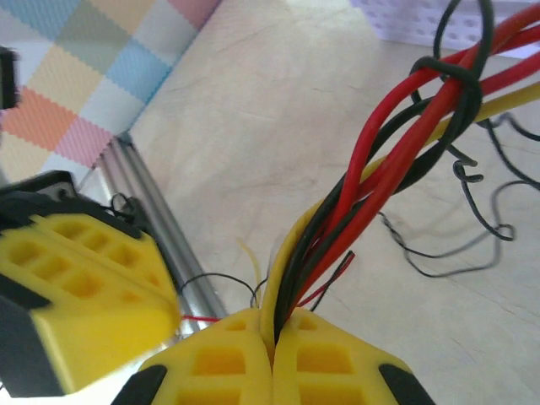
Is the spot at pixel x=386, y=251 more than 0.1 metres from where the picture was taken? Return a boolean.
Answer: true
I want to know how far the spot at pixel x=261, y=256 is from the spot at pixel x=170, y=126. Use m. Reply in plain English.
Answer: It comes to 0.312 metres.
The spot at pixel x=261, y=256 is less than 0.1 metres from camera, true? Return a boolean.
Answer: false
Report the depth value at the spot at pixel x=246, y=295. Use m. Reply in plain English.
Answer: 0.316 metres or so.
I need to know which of the spot at pixel x=481, y=331 and the spot at pixel x=170, y=126 is farther from the camera. Reply in plain English.
Answer: That would be the spot at pixel x=170, y=126.
Range to the spot at pixel x=141, y=78 in m? Reply in plain English.
Answer: The depth is 0.628 metres.
distance from camera to the spot at pixel x=522, y=348 in m? Reply in plain English.
Answer: That's 0.185 metres.
